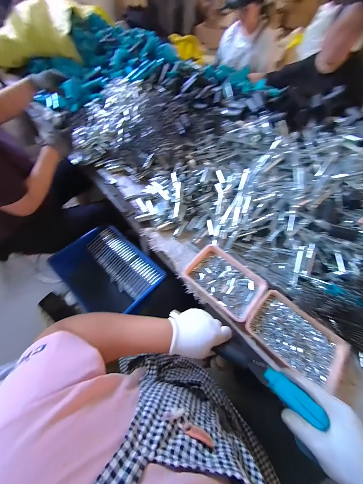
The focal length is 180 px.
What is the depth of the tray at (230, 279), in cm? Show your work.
Endpoints: (193, 260), (255, 304)
True span ≈ 21.5 cm
Span in the image = √((255 - 193)² + (304 - 260)²) = 76 px
Distance from the camera = focal length × true span / span in the image = 180 × 21.5 / 76 = 50.9 cm
